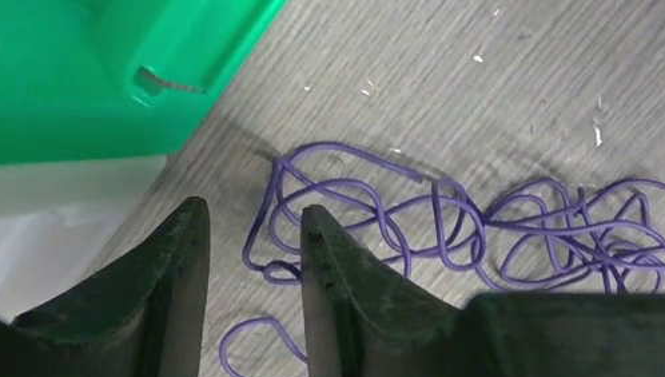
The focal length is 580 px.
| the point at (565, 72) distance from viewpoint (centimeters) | 18.1 |
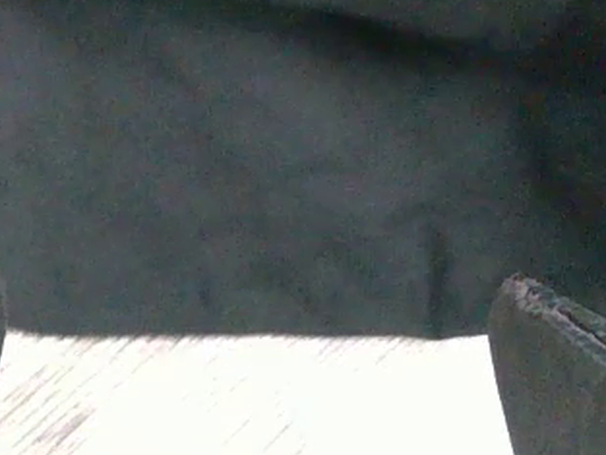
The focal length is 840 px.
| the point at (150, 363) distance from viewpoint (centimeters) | 24.5 |
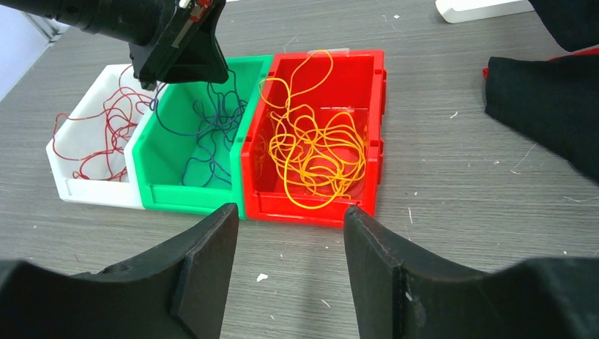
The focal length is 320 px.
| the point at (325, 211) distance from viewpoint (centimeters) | 27.9 |
